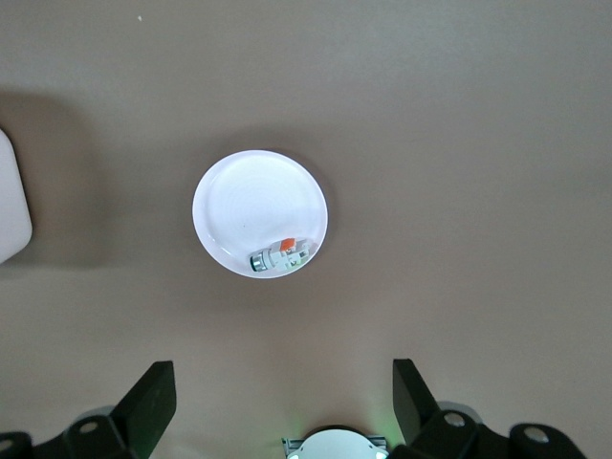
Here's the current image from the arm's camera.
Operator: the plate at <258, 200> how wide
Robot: around 18.4 cm
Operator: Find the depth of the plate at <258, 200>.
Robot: around 50.7 cm
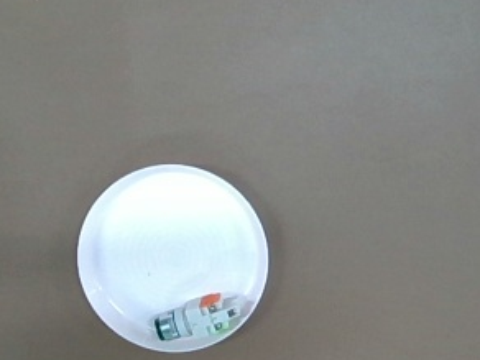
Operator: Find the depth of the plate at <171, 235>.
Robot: around 62.2 cm
